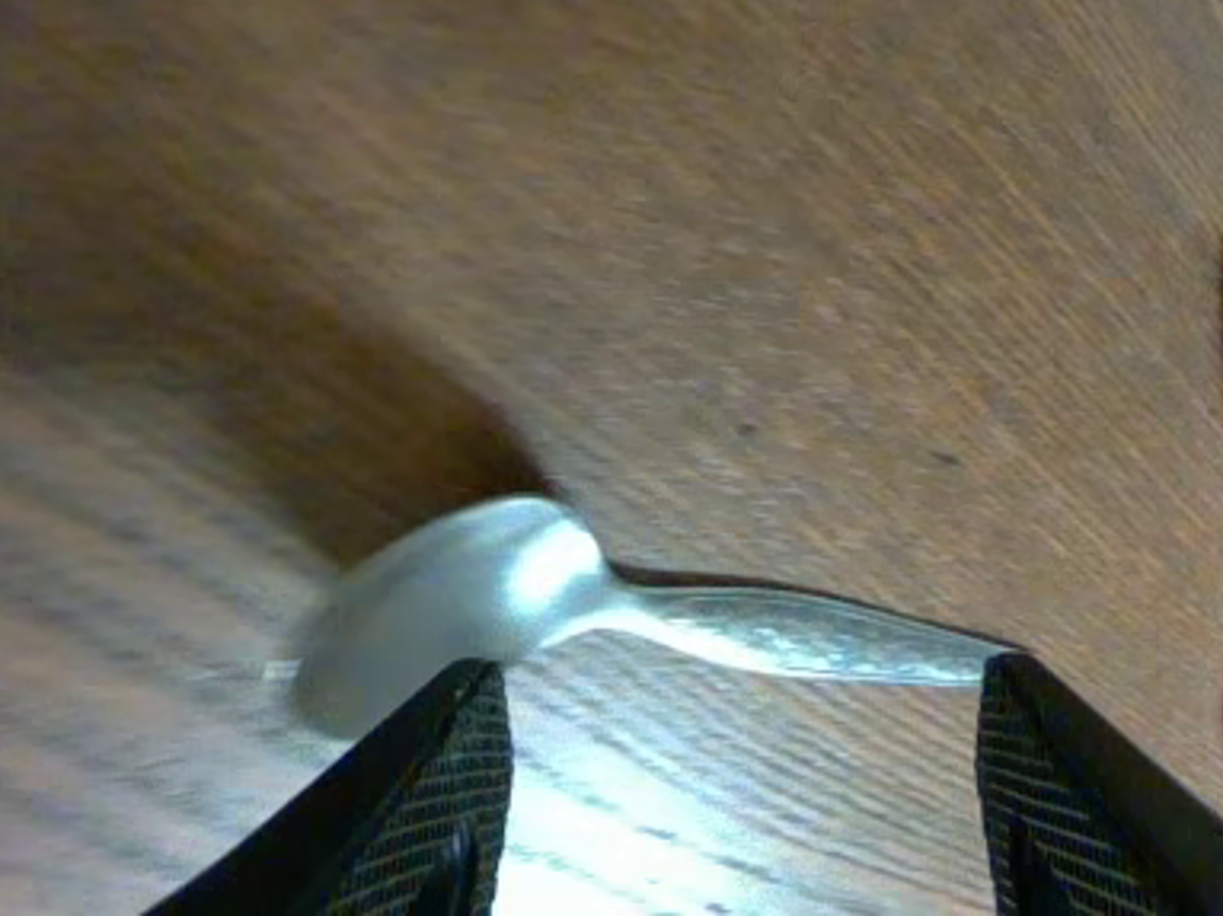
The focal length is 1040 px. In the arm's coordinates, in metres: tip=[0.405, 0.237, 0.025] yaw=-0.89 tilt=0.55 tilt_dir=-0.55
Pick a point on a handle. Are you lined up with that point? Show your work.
Handle: at (764, 630)
Spot straight below the gripper: (591, 548)
Error right in the picture ≈ 0.026 m
Error up in the picture ≈ -0.020 m
Picture right, in the arm's axes = (cos(yaw), sin(yaw)) = (cos(-0.89), sin(-0.89)) = (0.629, -0.777)
Picture up, in the arm's axes = (-sin(yaw), cos(yaw)) = (0.777, 0.629)
Move = error right * picture right + error up * picture up = 0.026 * (0.629, -0.777) + (-0.020) * (0.777, 0.629) = (0.001, -0.033) m
Target = tip + move = (0.405, 0.237) + (0.001, -0.033) = (0.406, 0.204) m
Distance to move = sqrt(0.001^2 + (-0.033)^2) = 0.033 m
Lined up (within 0.02 m)? 0.033 >= 0.02, so no
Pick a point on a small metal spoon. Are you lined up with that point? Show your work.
Small metal spoon: at (496, 582)
Spot straight below the gripper: (591, 548)
Error right in the picture ≈ -0.011 m
Error up in the picture ≈ -0.001 m
Picture right, in the arm's axes = (cos(yaw), sin(yaw)) = (cos(-0.89), sin(-0.89)) = (0.629, -0.777)
Picture up, in the arm's axes = (-sin(yaw), cos(yaw)) = (0.777, 0.629)
Move = error right * picture right + error up * picture up = -0.011 * (0.629, -0.777) + (-0.001) * (0.777, 0.629) = (-0.008, 0.008) m
Target = tip + move = (0.405, 0.237) + (-0.008, 0.008) = (0.397, 0.245) m
Distance to move = sqrt((-0.008)^2 + 0.008^2) = 0.011 m
Lined up (within 0.02 m)? 0.011 < 0.02, so yes
